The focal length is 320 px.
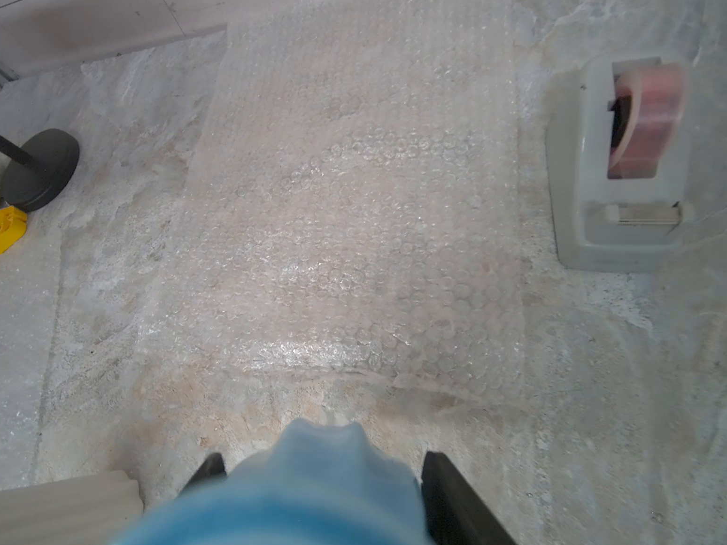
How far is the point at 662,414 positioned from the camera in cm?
19.2

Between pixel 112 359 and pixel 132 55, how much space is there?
0.430 m

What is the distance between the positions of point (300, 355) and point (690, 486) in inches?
8.94

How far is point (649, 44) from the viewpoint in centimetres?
27.8

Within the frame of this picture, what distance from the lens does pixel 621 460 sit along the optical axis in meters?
0.187

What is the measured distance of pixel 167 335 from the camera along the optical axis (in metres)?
0.265

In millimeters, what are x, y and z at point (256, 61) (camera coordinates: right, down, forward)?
(-131, -235, 374)

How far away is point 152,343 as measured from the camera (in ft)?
0.868

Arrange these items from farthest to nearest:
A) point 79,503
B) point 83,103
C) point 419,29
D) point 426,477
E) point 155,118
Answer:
point 83,103 > point 155,118 > point 419,29 > point 79,503 > point 426,477

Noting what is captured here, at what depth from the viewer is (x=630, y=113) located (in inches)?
7.76

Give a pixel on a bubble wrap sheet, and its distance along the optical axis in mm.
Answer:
(352, 207), 275 mm

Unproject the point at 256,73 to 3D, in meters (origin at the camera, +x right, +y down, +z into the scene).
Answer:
(-0.128, -0.217, 0.366)

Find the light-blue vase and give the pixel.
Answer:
[303,496]

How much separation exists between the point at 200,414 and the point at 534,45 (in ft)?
1.324

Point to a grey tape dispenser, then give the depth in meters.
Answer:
(620, 184), 0.209 meters

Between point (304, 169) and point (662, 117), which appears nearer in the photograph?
point (662, 117)

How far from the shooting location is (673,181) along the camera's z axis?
0.671ft

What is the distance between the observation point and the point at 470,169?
267 millimetres

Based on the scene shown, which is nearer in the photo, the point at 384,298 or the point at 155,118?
the point at 384,298

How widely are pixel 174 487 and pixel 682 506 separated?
1.012ft

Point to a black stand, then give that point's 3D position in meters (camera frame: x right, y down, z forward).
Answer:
[40,167], at (-0.421, -0.128, 0.367)
